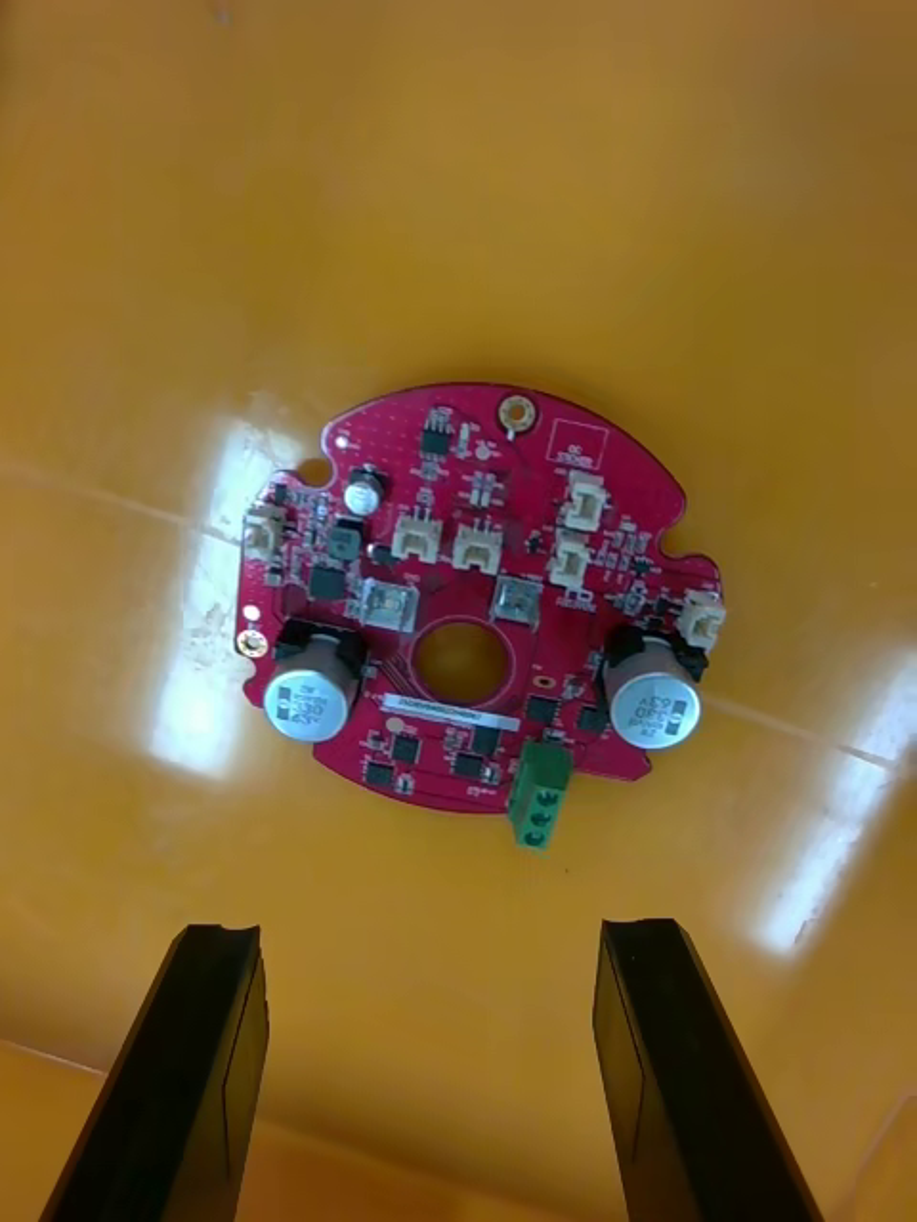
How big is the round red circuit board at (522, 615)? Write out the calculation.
Physical size ≈ 8.8 cm
Edges: (243, 518), (701, 678)
Size in the image = √((701 - 243)² + (678 - 518)²) = 485 px
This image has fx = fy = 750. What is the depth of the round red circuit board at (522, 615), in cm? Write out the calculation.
Depth = focal length × physical size / size in the image = 750 × 8.8 / 485 = 13.6 cm
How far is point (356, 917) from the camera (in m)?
0.18
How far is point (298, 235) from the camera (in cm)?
13.8
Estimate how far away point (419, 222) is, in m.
0.14
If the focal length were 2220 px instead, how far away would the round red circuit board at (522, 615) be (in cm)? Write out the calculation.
Depth = focal length × physical size / size in the image = 2220 × 8.8 / 485 = 40.3 cm
